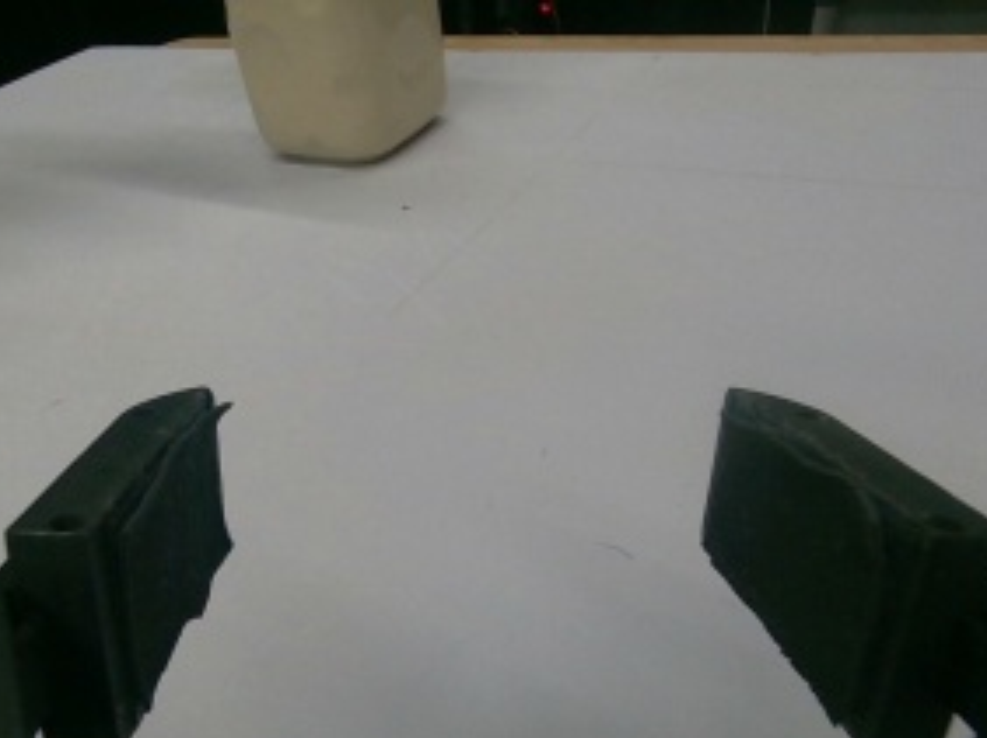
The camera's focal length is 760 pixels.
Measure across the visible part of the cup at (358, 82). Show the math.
Real span ≈ 9.7 cm
Opposite edges: (246, 82), (446, 82)
Apparent span = 446 - 246 = 200 px
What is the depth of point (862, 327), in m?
0.215
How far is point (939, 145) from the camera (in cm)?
28.9
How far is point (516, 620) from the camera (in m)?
0.161
